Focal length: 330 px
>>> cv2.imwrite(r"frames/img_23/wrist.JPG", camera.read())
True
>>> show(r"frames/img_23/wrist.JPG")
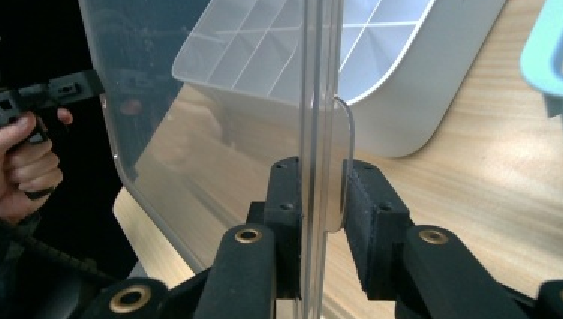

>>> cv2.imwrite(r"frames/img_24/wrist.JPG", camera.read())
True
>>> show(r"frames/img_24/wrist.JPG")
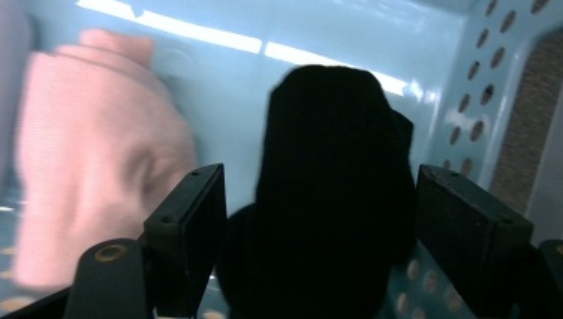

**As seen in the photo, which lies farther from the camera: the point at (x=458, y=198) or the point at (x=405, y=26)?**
point at (x=405, y=26)

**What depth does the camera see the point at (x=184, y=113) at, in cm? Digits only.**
16.4

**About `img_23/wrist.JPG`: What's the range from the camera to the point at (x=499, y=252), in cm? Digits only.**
16.7

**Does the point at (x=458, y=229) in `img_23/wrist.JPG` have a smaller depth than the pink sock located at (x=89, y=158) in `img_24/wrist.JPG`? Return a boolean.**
False

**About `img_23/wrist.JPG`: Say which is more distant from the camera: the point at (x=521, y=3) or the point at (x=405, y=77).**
point at (x=521, y=3)

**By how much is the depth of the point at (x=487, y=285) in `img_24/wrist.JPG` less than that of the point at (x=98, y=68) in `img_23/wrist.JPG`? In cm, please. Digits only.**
26.0

